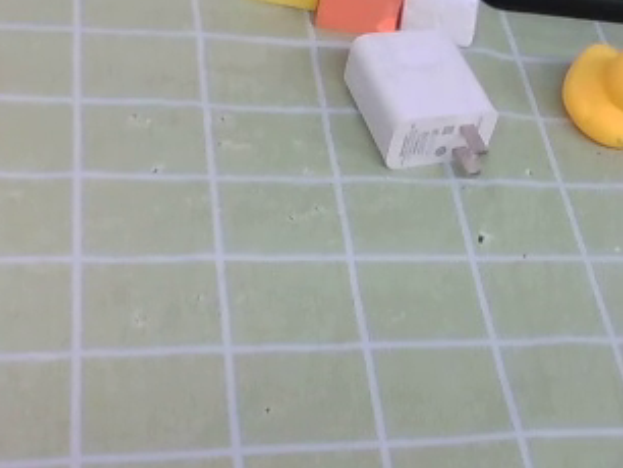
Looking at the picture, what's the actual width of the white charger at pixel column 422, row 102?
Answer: 49 mm
